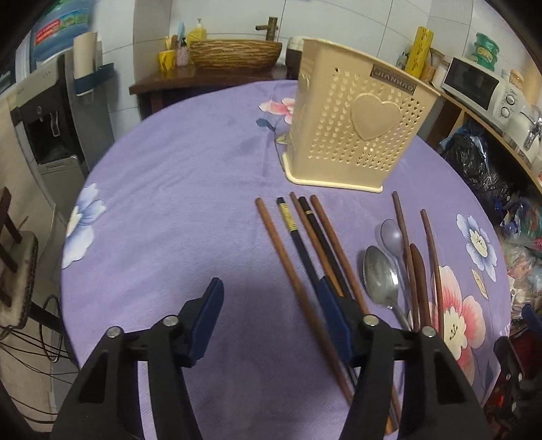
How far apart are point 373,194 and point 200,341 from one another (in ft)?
0.807

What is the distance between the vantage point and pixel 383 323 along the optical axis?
2.77 inches

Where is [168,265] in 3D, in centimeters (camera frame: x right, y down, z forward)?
(-8.1, 3.0, 14.6)

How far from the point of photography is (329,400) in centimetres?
10.1

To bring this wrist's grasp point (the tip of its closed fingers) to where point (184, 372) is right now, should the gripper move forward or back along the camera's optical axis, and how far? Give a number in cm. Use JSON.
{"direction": "back", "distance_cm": 2.8}

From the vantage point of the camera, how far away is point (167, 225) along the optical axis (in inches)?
6.59

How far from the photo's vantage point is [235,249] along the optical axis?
16.4 cm

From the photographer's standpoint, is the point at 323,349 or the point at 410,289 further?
the point at 410,289

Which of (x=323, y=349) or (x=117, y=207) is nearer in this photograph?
(x=323, y=349)

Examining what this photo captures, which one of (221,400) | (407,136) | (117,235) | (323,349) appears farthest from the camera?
(407,136)

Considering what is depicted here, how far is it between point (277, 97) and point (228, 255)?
39.8 centimetres

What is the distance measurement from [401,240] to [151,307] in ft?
0.777

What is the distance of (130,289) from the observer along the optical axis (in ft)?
0.418

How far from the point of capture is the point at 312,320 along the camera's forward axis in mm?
137

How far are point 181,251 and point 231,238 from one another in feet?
0.143

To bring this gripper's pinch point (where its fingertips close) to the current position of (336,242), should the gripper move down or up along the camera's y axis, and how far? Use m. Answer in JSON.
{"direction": "up", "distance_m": 0.021}

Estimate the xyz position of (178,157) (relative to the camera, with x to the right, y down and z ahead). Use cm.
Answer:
(-11.4, -8.6, 22.6)

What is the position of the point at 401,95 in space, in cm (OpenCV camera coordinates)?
(12.0, -12.1, 13.5)

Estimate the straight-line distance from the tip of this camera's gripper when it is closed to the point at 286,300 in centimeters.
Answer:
2.7

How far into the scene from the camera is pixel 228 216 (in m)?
0.183

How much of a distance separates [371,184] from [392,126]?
85mm

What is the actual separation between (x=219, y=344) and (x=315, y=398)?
3.00 inches

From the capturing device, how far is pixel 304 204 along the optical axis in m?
0.201

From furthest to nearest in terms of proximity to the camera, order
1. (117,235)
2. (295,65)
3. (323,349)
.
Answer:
(295,65)
(117,235)
(323,349)

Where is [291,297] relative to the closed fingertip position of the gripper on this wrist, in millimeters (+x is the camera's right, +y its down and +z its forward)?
(15, 17, 16)

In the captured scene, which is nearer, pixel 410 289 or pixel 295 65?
pixel 410 289

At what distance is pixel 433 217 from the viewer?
9.36 inches
